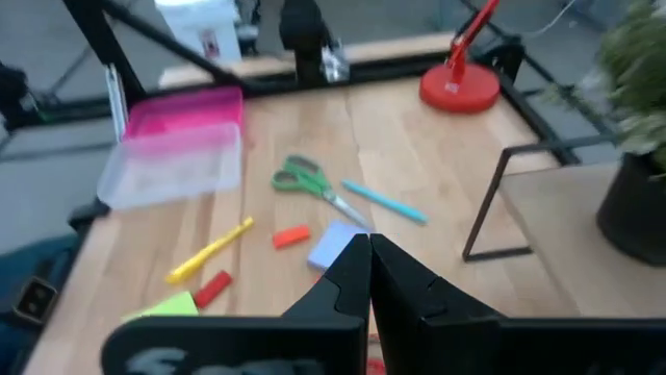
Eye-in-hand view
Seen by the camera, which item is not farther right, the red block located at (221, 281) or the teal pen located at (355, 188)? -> The red block.
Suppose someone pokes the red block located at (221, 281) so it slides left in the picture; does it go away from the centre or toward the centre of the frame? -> Away from the centre.
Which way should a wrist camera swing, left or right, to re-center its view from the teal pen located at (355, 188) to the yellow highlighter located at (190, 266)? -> Left.
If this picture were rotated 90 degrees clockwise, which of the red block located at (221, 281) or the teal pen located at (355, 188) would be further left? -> The red block.
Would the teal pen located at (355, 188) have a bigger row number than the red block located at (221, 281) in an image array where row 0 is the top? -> No.
